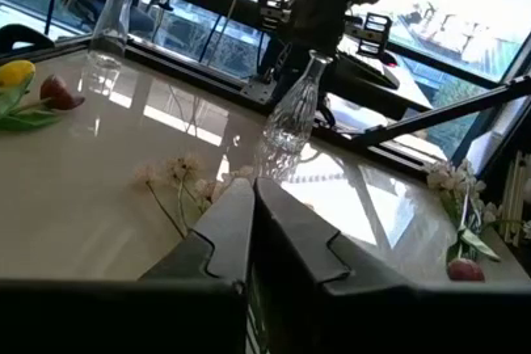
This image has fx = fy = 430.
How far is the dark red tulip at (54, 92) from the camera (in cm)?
47.2
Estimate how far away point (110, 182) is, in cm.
39.8
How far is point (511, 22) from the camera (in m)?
2.897
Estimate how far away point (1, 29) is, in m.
0.598
